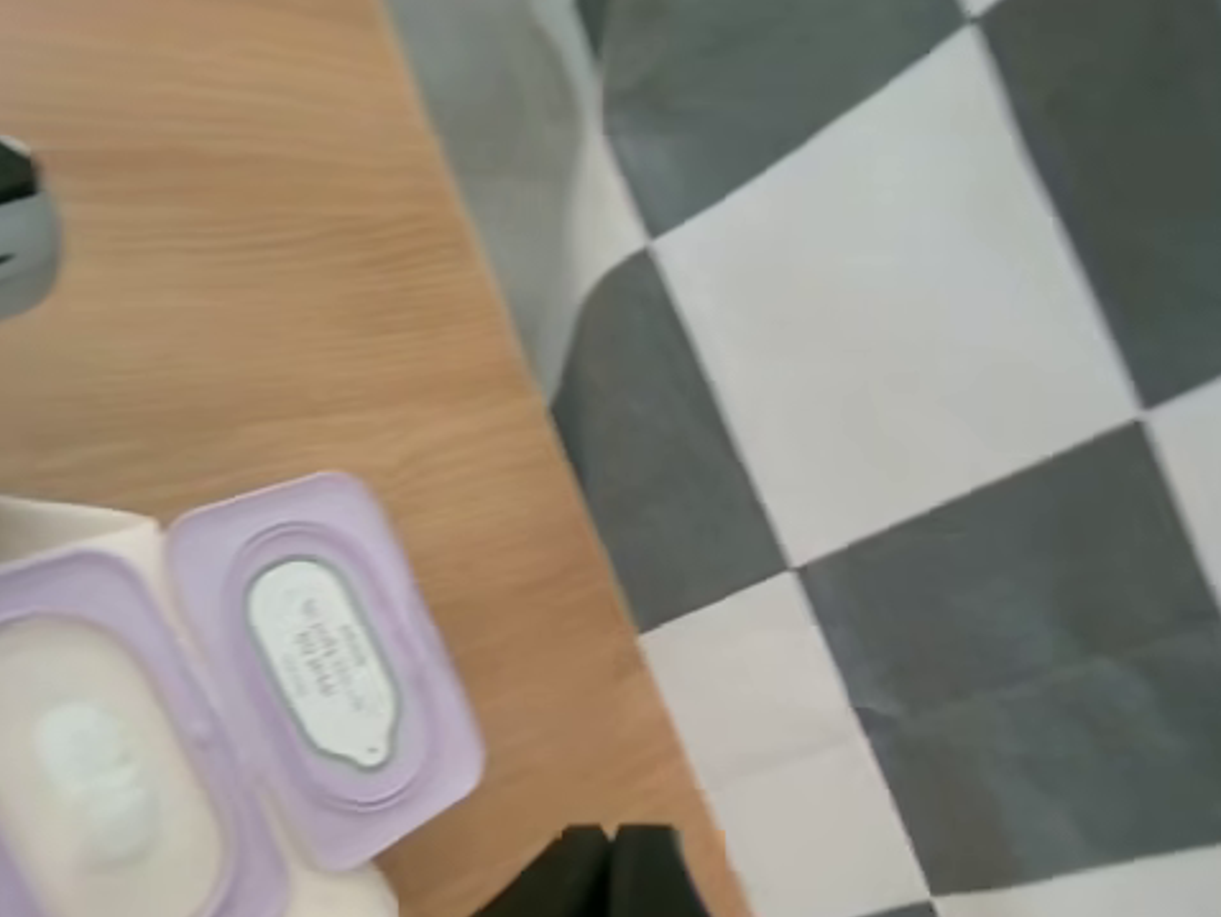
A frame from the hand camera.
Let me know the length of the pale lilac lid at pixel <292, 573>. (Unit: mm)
110 mm
